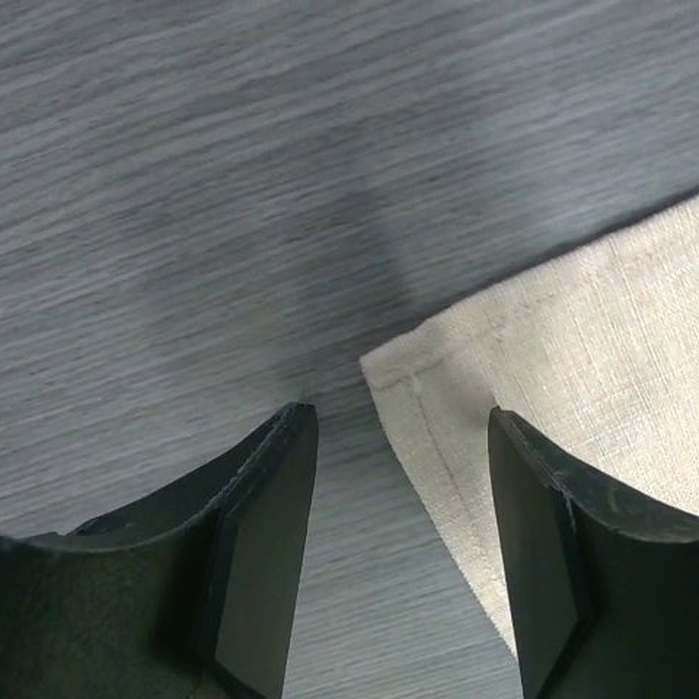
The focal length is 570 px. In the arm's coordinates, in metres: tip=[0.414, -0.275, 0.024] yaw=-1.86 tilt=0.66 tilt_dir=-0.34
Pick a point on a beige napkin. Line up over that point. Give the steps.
Beige napkin: pixel (695, 353)
Where the gripper would land: (400, 415)
Offset right in the picture: about 0.079 m
Offset up in the picture: about 0.017 m
Picture right, in the arm's axes = (cos(yaw), sin(yaw)) = (cos(-1.86), sin(-1.86)) = (-0.285, -0.958)
Picture up, in the arm's axes = (-sin(yaw), cos(yaw)) = (0.958, -0.285)
Move = offset right * picture right + offset up * picture up = 0.079 * (-0.285, -0.958) + 0.017 * (0.958, -0.285) = (-0.006, -0.081) m
Target = tip + move = (0.414, -0.275) + (-0.006, -0.081) = (0.408, -0.356) m
Length of the move = sqrt((-0.006)^2 + (-0.081)^2) = 0.081 m
Lined up before the move (within 0.02 m)? 0.081 >= 0.02, so no
